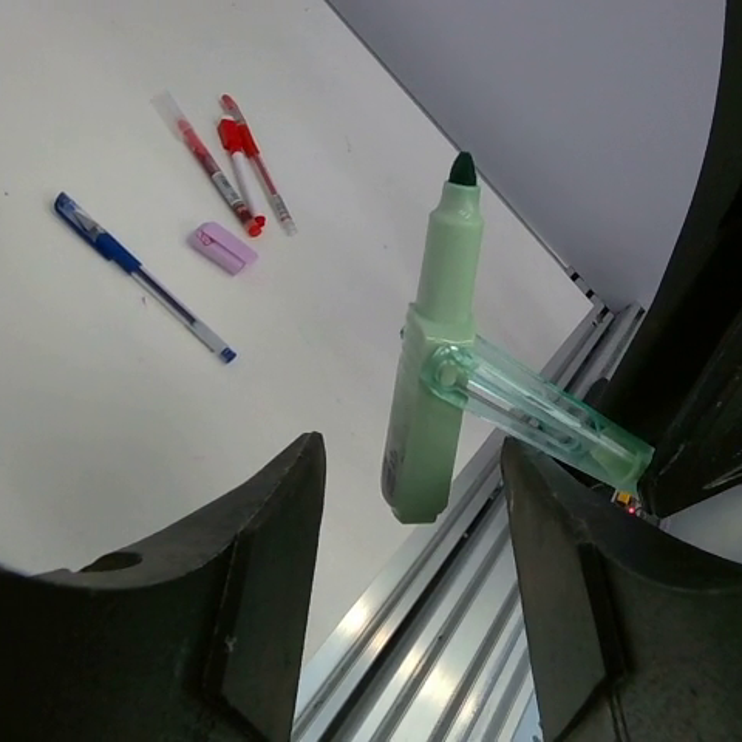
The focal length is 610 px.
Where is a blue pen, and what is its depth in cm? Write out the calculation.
Pixel: (107, 246)
Edge pixels: (55, 199), (232, 359)
Apparent span = √((232 - 55)² + (359 - 199)²) = 239 px
Real span ≈ 14.7 cm
Depth = focal length × real span / apparent span = 610 × 14.7 / 239 = 37.5 cm
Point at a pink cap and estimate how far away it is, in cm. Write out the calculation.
Pixel: (214, 240)
Edge pixels: (197, 230), (248, 265)
Apparent span = √((248 - 197)² + (265 - 230)²) = 62 px
Real span ≈ 4.2 cm
Depth = focal length × real span / apparent span = 610 × 4.2 / 62 = 41.3 cm
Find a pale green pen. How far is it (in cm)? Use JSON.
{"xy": [450, 371], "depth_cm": 11.4}
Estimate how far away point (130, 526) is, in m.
0.312
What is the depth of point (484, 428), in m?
0.514
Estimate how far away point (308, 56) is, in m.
0.646
